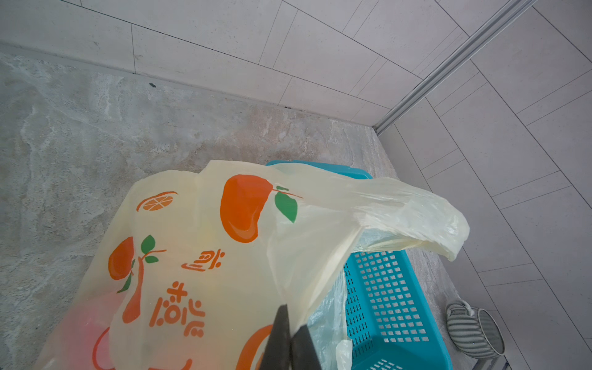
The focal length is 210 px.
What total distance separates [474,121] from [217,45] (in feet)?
2.420

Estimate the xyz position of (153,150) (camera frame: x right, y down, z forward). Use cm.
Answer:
(-21.8, -6.9, 33.7)

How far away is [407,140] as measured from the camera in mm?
777

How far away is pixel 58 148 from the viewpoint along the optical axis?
0.274 m

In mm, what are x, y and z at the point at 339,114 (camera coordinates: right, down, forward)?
(180, -259, 701)

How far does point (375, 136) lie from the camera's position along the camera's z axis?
76.4 centimetres

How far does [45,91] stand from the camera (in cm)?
29.7

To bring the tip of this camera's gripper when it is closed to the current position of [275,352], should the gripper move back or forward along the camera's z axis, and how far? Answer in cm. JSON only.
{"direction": "back", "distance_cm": 3.0}

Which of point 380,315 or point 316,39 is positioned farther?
point 316,39

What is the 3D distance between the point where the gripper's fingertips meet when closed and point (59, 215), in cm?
31.4

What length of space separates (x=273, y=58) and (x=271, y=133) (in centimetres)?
15.9

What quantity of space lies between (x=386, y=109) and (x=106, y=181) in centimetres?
82.6

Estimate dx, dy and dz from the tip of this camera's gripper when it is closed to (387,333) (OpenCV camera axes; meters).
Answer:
(0.192, 0.193, 0.296)

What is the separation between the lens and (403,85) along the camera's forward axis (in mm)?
680

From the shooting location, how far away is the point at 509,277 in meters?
0.568

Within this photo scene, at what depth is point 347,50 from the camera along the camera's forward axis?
50.5 centimetres

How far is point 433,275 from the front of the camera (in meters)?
0.572

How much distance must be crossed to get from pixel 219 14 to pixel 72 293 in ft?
1.459

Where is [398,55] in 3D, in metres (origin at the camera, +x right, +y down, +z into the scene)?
(0.305, -0.360, 0.563)

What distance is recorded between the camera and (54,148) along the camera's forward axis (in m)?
0.272

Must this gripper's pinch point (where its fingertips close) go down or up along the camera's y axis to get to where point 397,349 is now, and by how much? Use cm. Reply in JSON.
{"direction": "down", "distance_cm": 20.9}

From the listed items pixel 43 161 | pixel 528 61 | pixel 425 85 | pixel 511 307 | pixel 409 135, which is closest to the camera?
pixel 43 161

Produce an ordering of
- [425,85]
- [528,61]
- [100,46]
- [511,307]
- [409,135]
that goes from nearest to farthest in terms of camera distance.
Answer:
[100,46] < [528,61] < [511,307] < [425,85] < [409,135]

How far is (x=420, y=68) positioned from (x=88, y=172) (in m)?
0.839

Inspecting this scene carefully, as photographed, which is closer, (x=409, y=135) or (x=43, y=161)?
(x=43, y=161)

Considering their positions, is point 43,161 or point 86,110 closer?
point 43,161

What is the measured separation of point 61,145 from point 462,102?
94.6 cm
